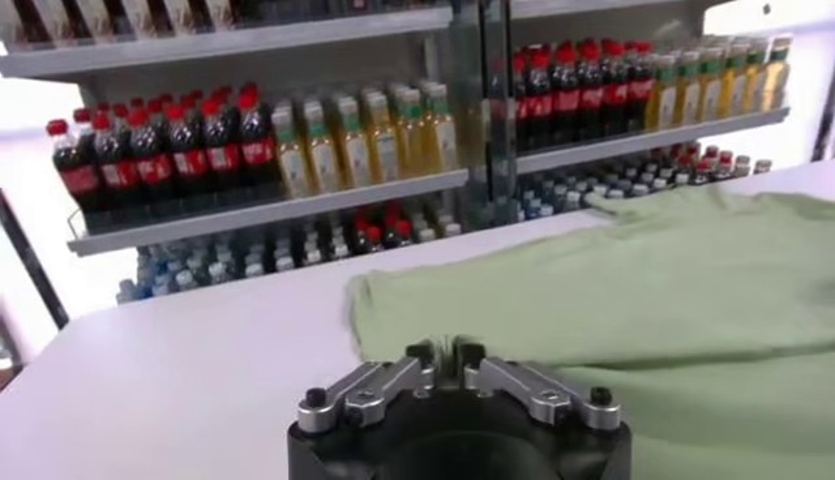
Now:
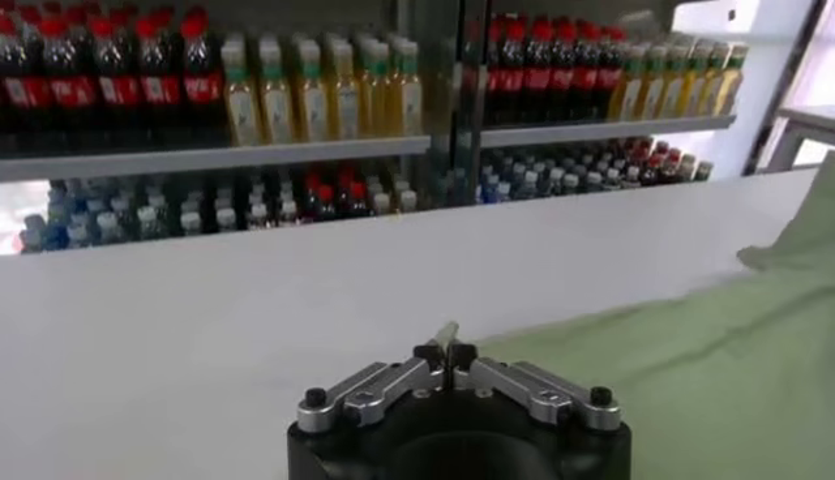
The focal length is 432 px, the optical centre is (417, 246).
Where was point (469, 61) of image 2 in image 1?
[496, 95]
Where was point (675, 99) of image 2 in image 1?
[716, 101]
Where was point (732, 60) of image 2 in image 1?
[774, 53]
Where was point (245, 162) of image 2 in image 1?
[299, 212]
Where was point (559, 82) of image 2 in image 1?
[589, 101]
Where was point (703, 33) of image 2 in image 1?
[738, 31]
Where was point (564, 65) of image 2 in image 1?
[592, 85]
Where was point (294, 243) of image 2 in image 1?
[342, 274]
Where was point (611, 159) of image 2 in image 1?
[656, 169]
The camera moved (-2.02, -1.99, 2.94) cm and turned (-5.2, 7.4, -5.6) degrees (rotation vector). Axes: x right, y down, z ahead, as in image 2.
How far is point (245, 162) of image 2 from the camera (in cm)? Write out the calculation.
In image 1: (299, 212)
Lens distortion: small
Without the rotation = (299, 212) rotated by (5.2, -7.4, 5.6) degrees = (241, 155)
Shift in y = 155 − 162 = -7 px, too small to triangulate
Depth by eye ≈ 90.4 cm
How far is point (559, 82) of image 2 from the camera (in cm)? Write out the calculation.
In image 1: (589, 101)
Lens distortion: small
Without the rotation = (589, 101) rotated by (5.2, -7.4, 5.6) degrees = (547, 78)
Shift in x = 547 − 559 = -12 px
Pixels from centre = 547 − 417 = 130 px
Depth = (focal length × move right − pixels from centre × move ahead) / shift = (432 × (-2.02) − 130 × 2.94) / (-12) = (-872.64 − 382.2) / (-12) = -1254.84 / (-12) = 104.6 cm
